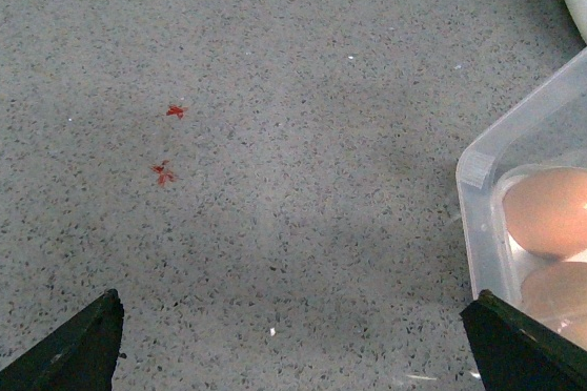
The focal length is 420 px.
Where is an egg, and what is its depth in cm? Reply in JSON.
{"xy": [547, 206], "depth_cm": 18.3}
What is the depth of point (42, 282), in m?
0.215
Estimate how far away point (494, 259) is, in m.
0.189
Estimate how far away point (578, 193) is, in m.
0.179
